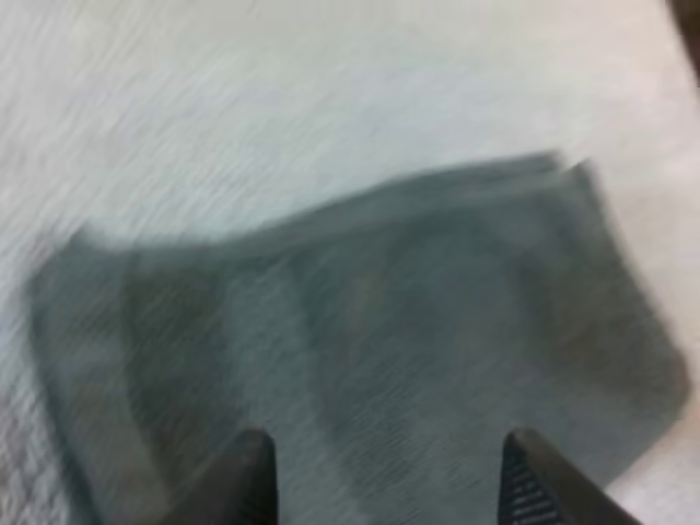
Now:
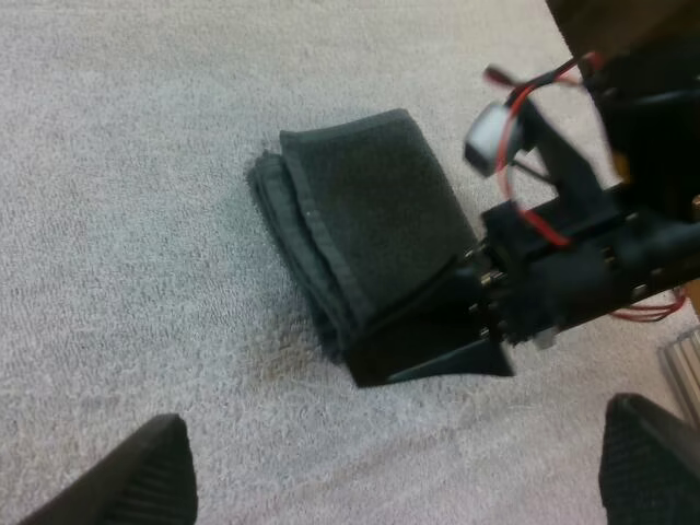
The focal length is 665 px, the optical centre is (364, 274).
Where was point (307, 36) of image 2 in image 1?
out of view
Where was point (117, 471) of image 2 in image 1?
on the gripper
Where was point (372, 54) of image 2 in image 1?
out of view
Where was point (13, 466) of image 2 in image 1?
out of view
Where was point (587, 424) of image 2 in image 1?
out of view
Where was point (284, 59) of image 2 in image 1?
out of view
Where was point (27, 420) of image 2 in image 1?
out of view
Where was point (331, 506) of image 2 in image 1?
out of view
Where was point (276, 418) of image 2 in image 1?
out of view
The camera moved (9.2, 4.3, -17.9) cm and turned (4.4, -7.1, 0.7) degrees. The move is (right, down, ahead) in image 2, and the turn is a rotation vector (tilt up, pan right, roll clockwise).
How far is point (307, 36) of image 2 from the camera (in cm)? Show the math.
Match in image 1: out of view, so can't triangulate
Depth by eye: about 45.3 cm
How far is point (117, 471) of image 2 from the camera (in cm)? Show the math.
Match in image 1: it moves with the camera, so can't triangulate
Depth by eye: about 7.9 cm
